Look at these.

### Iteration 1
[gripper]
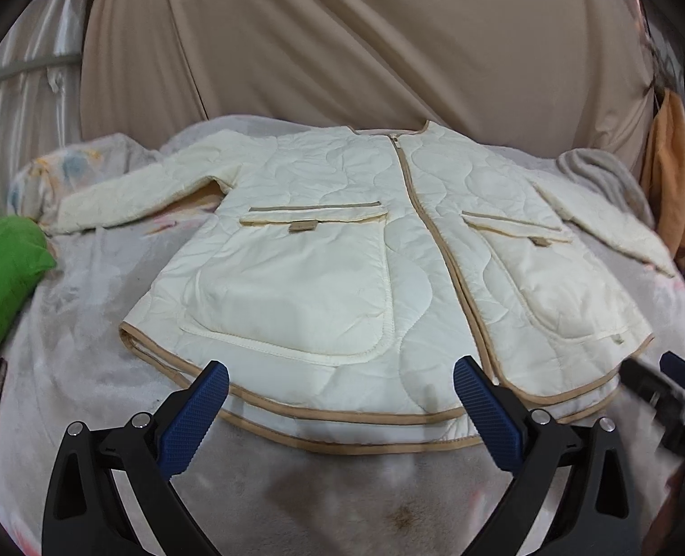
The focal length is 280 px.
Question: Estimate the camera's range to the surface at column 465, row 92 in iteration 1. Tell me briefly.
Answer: Depth: 472 millimeters.

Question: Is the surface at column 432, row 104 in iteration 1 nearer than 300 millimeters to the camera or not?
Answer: No.


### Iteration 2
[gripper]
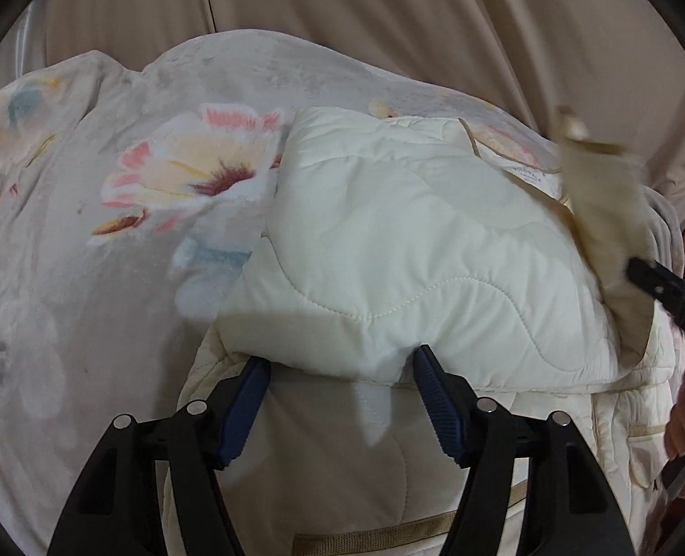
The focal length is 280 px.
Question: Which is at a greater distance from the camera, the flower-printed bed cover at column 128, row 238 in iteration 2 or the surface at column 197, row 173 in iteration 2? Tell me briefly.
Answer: The surface at column 197, row 173 in iteration 2 sits farther back.

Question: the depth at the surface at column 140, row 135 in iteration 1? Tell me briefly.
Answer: Close to 528 millimeters.


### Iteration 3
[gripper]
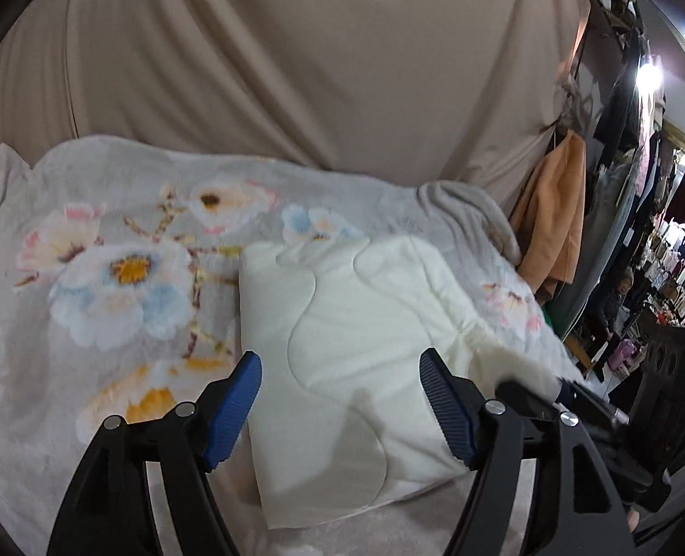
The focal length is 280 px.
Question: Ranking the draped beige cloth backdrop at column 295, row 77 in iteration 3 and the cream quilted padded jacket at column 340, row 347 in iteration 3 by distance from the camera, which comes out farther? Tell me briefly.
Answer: It would be the draped beige cloth backdrop.

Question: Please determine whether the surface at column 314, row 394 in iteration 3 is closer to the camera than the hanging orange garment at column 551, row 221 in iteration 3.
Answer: Yes.

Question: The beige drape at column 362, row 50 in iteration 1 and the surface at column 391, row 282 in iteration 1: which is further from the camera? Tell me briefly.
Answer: The beige drape at column 362, row 50 in iteration 1 is further away.

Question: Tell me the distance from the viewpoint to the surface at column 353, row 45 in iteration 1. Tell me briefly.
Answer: It's 409 millimeters away.

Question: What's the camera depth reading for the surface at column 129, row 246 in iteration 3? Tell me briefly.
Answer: It's about 326 millimeters away.

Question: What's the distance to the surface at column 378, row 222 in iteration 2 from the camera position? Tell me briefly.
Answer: It's about 121 millimeters away.

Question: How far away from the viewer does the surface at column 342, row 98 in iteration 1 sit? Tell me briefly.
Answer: The surface at column 342, row 98 in iteration 1 sits about 515 millimeters away.

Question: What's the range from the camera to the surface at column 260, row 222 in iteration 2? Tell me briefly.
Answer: Around 187 millimeters.

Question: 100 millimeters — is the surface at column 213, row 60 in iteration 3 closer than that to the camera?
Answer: No.

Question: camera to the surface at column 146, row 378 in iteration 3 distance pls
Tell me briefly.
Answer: 212 millimeters or so.

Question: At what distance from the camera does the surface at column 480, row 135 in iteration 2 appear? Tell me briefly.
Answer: It's roughly 290 millimeters from the lens.

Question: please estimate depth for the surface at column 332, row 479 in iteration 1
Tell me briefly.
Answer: 117 millimeters from the camera.

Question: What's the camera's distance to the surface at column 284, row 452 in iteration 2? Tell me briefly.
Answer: The surface at column 284, row 452 in iteration 2 sits about 102 millimeters away.

